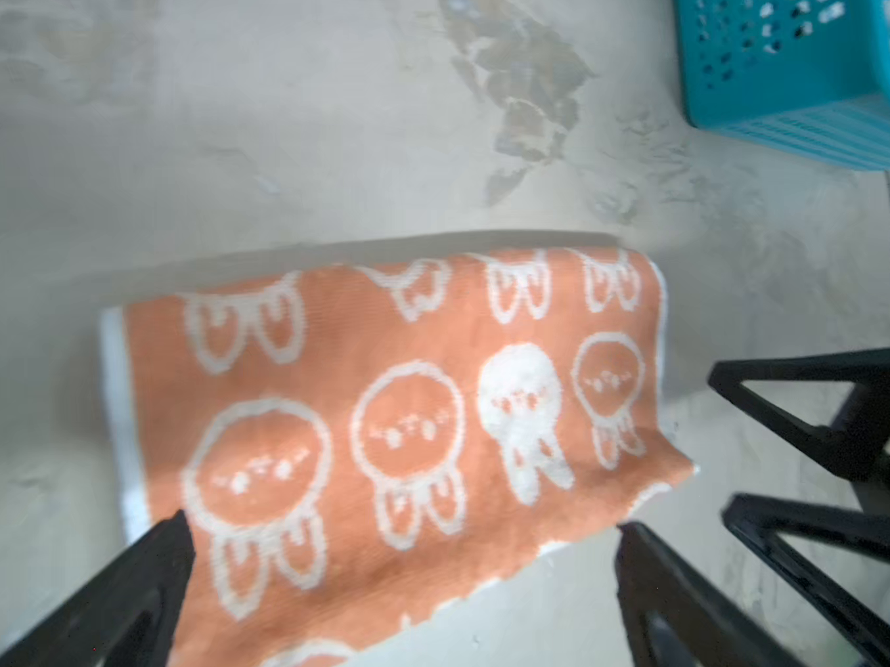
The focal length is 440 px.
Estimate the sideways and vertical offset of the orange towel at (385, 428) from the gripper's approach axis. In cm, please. It's 0.5 cm to the left and 3.3 cm down.
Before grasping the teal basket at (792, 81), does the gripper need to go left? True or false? false
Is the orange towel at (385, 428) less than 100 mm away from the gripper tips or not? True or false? true
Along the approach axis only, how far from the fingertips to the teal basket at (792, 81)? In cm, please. The teal basket at (792, 81): 19.3 cm.
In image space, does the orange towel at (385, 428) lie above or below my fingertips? In the frame, the orange towel at (385, 428) is above the fingertips.
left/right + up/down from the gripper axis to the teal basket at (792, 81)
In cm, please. The alignment correction needed for the teal basket at (792, 81) in the gripper's frame is 21.1 cm to the right and 7.8 cm up.
